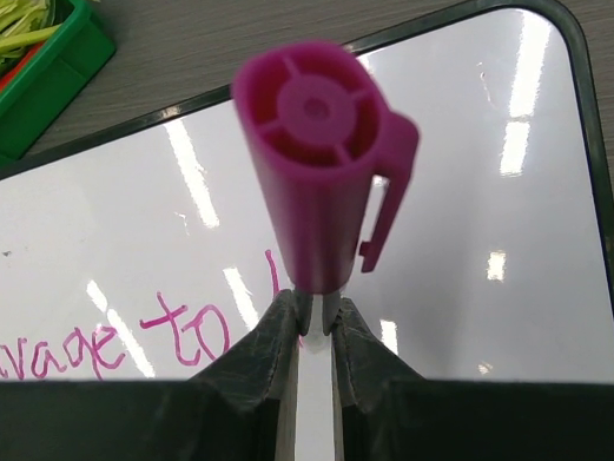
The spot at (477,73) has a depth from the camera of 15.0 centimeters.
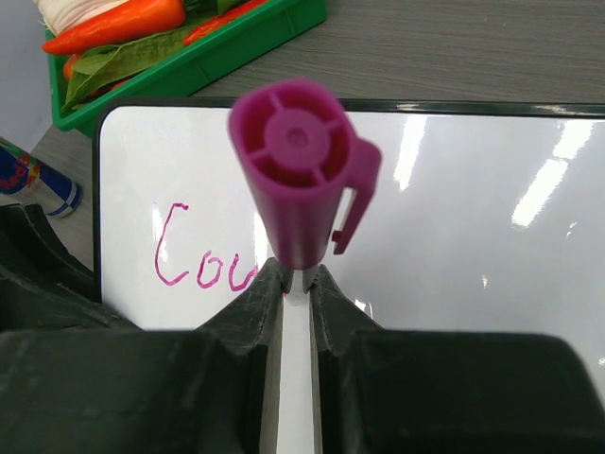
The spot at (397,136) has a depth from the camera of 16.5 centimeters.
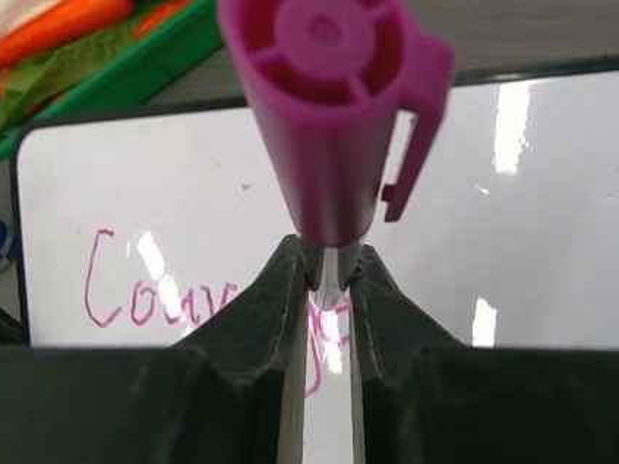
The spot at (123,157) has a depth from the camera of 28.5 centimeters.
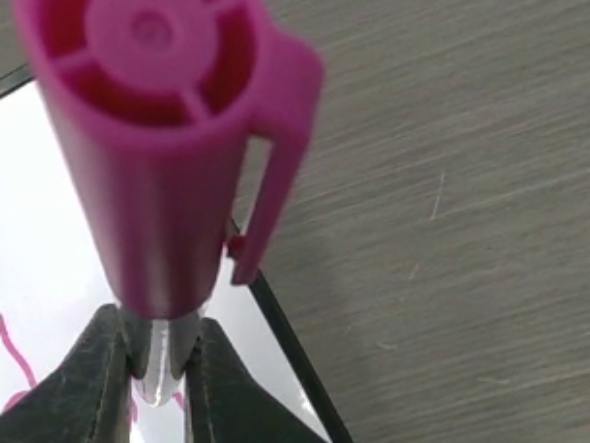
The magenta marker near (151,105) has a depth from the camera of 5.8 centimeters.
